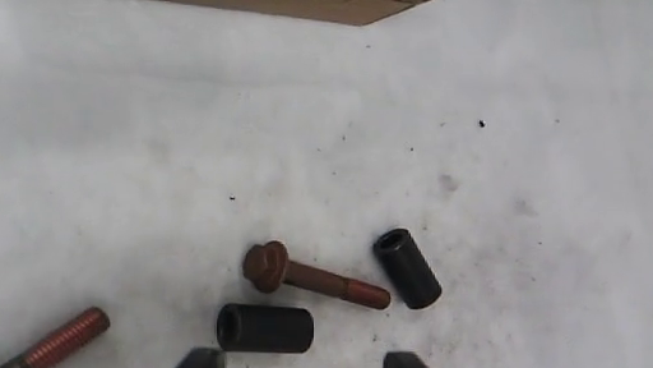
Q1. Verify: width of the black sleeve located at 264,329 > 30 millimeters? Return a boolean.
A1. False

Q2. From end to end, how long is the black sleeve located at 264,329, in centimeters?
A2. Around 3.7 centimeters.

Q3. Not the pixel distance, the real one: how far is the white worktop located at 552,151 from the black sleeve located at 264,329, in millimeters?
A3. Around 215 millimeters.

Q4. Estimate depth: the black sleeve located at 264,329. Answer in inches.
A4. Around 9.1 inches.

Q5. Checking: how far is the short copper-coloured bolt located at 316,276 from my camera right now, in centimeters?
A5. Around 25.2 centimeters.

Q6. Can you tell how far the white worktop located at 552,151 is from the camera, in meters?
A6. Around 0.357 meters.

